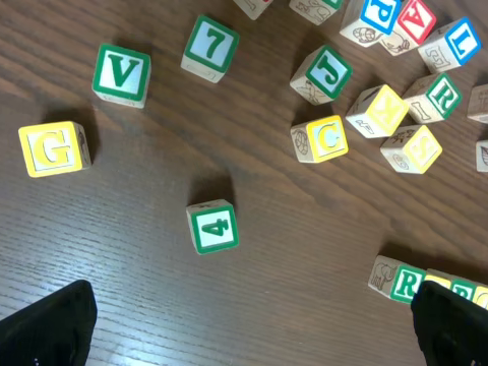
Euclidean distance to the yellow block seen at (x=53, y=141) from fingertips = 16.6 centimeters.
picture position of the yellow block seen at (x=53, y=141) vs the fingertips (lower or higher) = Higher.
